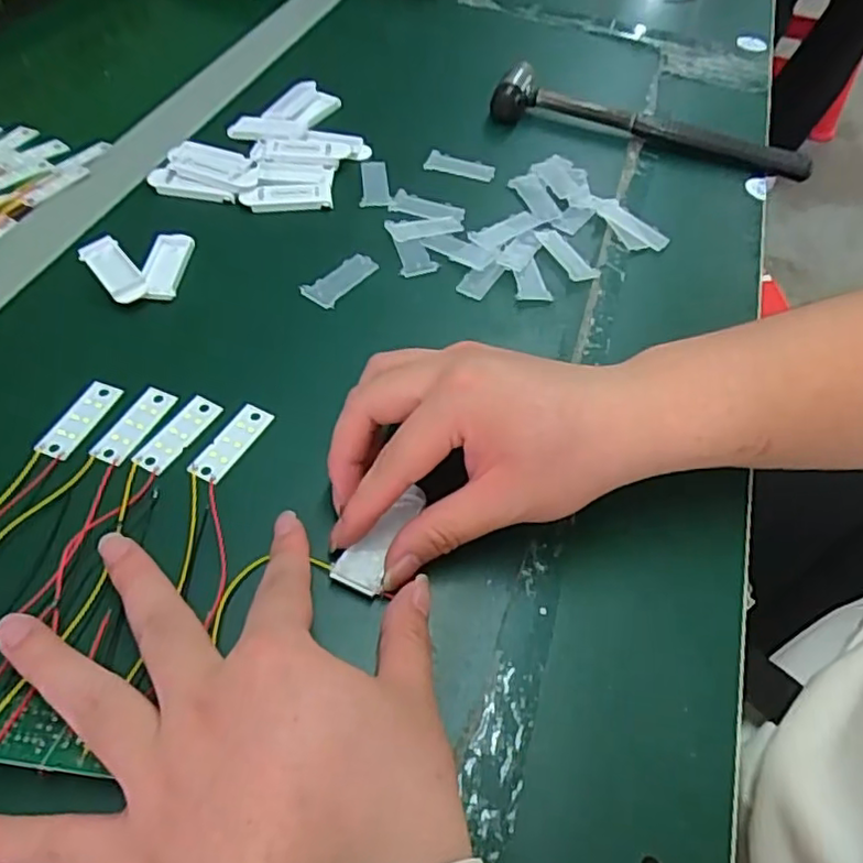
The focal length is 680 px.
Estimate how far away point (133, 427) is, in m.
0.322
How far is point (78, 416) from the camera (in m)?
0.321
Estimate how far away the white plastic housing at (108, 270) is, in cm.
38.4
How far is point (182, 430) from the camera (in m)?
0.321
